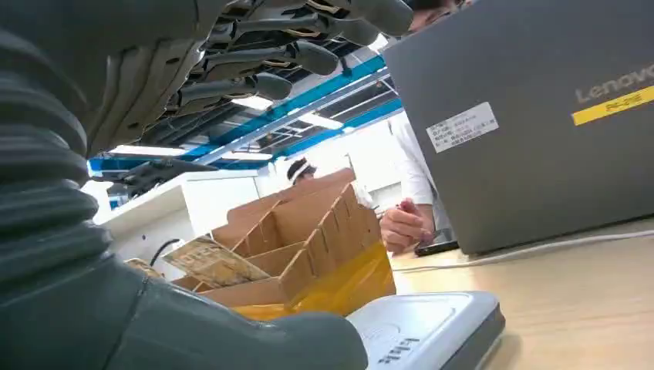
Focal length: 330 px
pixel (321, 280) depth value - 23 cm.
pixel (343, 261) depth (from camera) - 26 cm.
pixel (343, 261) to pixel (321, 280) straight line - 3 cm.
